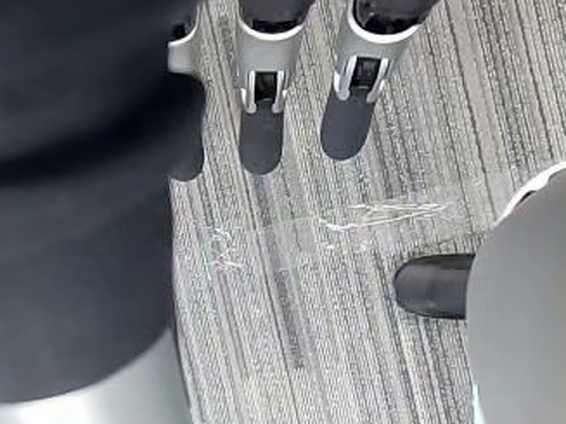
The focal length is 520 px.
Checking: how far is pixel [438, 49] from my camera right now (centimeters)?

I'd say 61.2 cm.

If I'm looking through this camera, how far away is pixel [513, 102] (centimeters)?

About 59.3 cm.

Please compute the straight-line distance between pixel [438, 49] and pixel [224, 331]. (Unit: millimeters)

About 385 mm.

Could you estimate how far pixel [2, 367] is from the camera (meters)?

Close to 0.054 m.

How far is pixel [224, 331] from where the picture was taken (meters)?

Approximately 0.618 m.

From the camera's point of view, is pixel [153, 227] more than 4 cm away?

yes

